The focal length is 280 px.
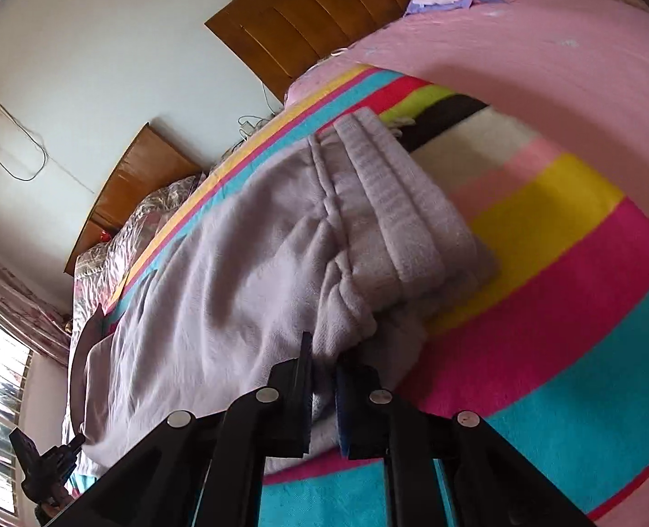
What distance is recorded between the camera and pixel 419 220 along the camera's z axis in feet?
0.40

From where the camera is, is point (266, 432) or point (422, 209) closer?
point (266, 432)

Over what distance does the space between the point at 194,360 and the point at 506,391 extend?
0.633 ft

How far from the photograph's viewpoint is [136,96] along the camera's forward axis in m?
1.09

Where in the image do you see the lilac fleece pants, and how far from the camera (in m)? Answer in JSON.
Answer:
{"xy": [238, 263], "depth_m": 0.180}

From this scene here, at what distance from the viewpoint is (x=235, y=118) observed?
1.36 metres

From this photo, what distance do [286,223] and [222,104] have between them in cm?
149.1

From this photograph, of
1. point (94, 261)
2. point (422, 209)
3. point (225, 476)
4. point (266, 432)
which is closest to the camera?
point (225, 476)

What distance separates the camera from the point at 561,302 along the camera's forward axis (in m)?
0.09

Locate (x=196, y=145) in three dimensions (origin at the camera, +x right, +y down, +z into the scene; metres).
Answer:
(-0.732, -0.687, 1.409)

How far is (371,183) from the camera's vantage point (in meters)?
0.15

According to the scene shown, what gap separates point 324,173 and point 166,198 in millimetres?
1507

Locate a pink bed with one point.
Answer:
(526, 49)

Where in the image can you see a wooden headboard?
(302, 21)

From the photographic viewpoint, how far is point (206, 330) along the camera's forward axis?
0.17 metres

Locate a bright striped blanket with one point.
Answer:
(594, 336)

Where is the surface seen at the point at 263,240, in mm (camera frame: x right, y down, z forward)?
(-40, -15, 181)

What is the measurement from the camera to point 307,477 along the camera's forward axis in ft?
0.37

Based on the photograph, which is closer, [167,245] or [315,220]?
[315,220]

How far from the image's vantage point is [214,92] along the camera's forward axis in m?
1.23

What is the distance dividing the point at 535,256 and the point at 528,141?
85mm
